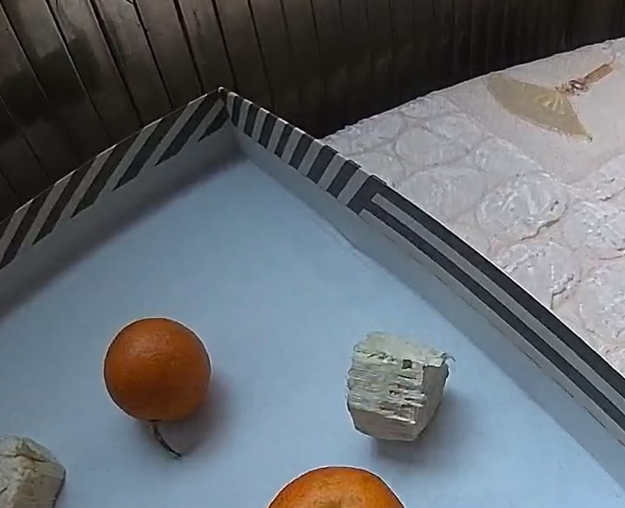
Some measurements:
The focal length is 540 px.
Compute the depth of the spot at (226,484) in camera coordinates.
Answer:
0.15 meters.
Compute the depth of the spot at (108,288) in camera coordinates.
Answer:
0.21 meters.
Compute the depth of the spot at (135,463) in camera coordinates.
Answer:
0.15 meters.
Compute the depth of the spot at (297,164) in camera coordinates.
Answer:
0.21 meters.
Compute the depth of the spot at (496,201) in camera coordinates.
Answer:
0.22 meters.
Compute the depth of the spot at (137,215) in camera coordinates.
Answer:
0.23 meters.
